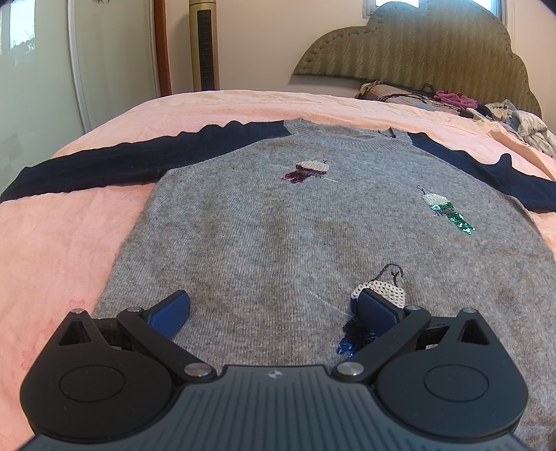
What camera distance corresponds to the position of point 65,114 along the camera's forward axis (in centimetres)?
58.2

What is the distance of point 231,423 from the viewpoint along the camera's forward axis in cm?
4.3

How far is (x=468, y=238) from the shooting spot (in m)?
0.181

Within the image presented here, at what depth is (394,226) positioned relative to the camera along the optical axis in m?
0.195

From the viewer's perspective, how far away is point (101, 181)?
0.798ft

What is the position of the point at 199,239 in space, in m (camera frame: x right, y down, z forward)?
(-0.052, 0.005, 0.176)

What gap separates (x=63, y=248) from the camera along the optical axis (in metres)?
0.168

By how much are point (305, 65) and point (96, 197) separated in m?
1.349

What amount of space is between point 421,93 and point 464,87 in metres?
0.369

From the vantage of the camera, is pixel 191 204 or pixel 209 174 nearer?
pixel 191 204

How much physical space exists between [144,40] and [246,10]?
0.575 m

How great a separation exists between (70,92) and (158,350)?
964mm

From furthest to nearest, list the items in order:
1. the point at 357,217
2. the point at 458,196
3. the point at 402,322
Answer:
the point at 458,196
the point at 357,217
the point at 402,322

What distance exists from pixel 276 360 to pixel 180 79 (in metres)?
1.633

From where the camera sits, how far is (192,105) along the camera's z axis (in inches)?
20.09

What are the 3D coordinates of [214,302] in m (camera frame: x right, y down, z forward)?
(-0.033, 0.039, 0.138)

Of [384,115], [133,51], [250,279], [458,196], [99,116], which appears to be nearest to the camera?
[250,279]

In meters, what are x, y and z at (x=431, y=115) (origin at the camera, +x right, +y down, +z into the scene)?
(0.436, -0.324, 0.573)

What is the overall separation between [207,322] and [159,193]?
13.7 cm

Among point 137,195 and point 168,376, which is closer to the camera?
point 168,376

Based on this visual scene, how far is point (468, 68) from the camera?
104.9cm

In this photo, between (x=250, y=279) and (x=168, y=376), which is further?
(x=250, y=279)

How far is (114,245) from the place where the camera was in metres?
0.175
